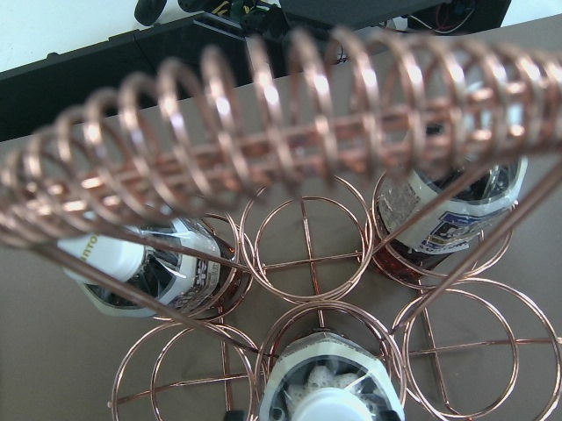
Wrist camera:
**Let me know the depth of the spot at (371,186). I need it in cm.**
38.2 cm

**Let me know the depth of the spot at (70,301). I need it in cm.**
37.8 cm

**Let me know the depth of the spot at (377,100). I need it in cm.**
11.2 cm

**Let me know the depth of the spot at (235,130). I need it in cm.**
11.3 cm

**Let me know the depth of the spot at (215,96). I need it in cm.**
11.5 cm

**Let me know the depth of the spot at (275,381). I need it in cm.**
20.5 cm

